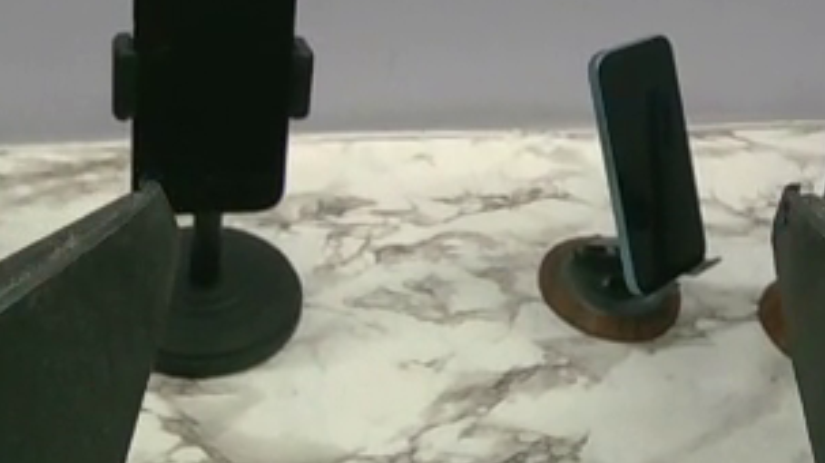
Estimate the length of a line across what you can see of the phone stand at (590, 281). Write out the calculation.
Real size ≈ 8.8 cm
Opposite edges: (550, 254), (662, 332)
Size in the image = √((662 - 550)² + (332 - 254)²) = 136 px
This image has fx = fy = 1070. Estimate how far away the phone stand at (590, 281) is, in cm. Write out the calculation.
Distance from the camera = focal length · real size / size in the image = 1070 · 8.8 / 136 = 69.2 cm
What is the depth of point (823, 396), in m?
0.127
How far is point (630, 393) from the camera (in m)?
0.624
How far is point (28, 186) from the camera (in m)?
0.676
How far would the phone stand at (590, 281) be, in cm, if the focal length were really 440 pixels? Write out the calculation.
Distance from the camera = focal length · real size / size in the image = 440 · 8.8 / 136 = 28.5 cm
